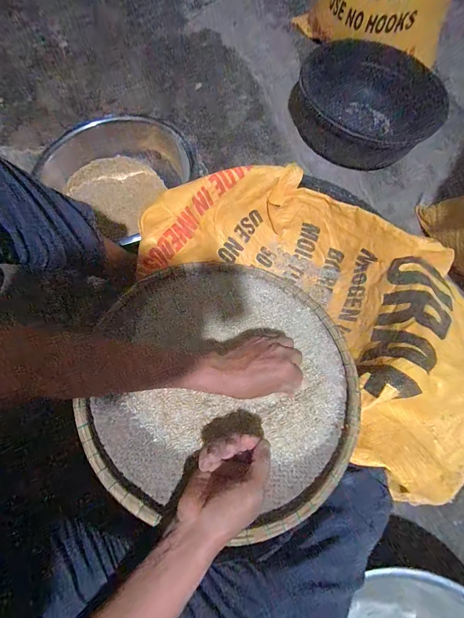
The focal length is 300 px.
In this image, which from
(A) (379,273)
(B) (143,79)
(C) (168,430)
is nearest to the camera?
(C) (168,430)

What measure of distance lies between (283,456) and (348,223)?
0.46 metres

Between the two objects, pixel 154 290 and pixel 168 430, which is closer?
pixel 168 430

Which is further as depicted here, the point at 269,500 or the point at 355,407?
the point at 355,407

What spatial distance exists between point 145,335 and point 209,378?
0.520 feet

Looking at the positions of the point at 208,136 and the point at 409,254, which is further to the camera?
the point at 208,136

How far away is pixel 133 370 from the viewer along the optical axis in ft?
1.38

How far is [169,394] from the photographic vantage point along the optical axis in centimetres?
42.6

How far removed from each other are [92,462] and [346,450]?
0.32m

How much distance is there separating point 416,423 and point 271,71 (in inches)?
48.55

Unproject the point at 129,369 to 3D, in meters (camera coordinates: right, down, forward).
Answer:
(-0.143, 0.085, 0.419)

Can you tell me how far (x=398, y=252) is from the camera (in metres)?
0.54

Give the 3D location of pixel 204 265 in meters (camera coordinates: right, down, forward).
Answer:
(-0.048, -0.077, 0.534)

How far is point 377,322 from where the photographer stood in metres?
0.54

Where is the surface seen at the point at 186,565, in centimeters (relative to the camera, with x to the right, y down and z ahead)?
(-4.1, 23.4, 27.4)

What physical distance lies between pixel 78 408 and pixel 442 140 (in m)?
1.23

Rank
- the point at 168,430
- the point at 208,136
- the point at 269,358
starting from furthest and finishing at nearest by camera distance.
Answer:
the point at 208,136 > the point at 168,430 > the point at 269,358

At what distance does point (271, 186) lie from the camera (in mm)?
616

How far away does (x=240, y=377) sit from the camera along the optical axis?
35.8 cm

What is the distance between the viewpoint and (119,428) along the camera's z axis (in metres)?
0.40

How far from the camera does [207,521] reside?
0.29 metres

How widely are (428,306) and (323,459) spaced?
0.29 meters

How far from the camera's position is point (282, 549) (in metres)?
0.34
